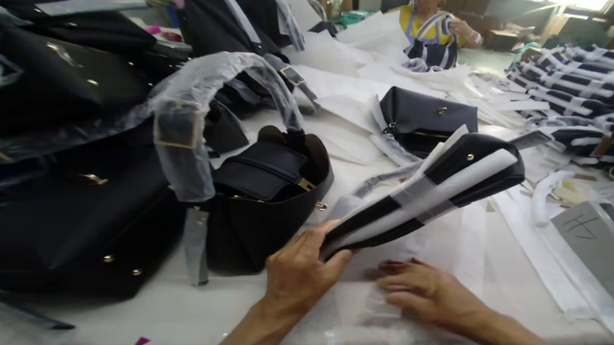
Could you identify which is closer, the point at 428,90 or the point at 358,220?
the point at 358,220

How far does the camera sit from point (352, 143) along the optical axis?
633 mm

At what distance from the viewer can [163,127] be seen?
24.1 centimetres

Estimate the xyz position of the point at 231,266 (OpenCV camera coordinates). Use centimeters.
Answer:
(-9.6, 17.0, 38.1)

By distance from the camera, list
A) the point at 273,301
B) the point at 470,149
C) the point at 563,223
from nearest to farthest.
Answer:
the point at 470,149
the point at 273,301
the point at 563,223

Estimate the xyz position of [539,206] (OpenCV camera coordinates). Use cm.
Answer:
(48.3, 9.3, 41.9)

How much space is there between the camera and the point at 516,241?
37.1 cm

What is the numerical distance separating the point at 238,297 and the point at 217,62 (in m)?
0.364

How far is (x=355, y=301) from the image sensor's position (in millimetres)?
330

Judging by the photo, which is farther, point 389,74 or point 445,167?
point 389,74

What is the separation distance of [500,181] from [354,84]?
0.644 m

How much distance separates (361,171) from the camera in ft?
1.879

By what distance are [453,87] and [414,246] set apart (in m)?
0.895

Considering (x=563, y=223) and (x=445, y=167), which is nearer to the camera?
(x=445, y=167)

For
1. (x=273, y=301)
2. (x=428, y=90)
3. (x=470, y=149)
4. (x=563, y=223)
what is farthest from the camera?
(x=428, y=90)

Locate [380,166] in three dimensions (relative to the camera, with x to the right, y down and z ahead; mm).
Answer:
(169, -19, 568)

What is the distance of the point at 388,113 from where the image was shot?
23.67 inches

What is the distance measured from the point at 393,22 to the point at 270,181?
0.925 m

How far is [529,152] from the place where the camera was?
58.9 centimetres

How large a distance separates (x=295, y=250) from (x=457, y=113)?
0.607m

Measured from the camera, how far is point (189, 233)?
0.330 metres

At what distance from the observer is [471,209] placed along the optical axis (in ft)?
1.487

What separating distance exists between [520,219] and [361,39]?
91.4cm
